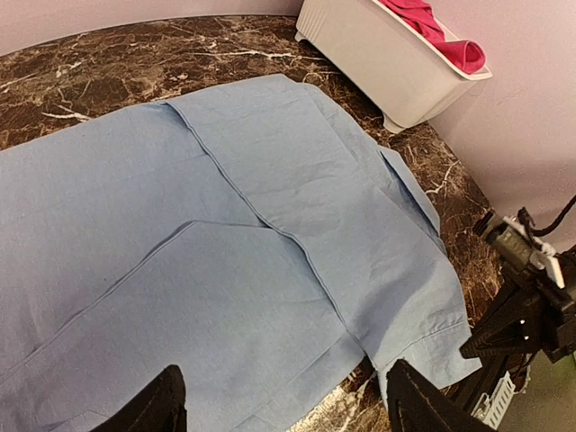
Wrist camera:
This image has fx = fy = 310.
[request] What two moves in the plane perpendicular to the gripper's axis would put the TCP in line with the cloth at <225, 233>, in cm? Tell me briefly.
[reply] Move 5.4 centimeters to the left and 4.1 centimeters down.
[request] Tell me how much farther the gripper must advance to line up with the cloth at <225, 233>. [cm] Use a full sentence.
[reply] To be level with the cloth at <225, 233>, the gripper must still advance 18.9 centimeters.
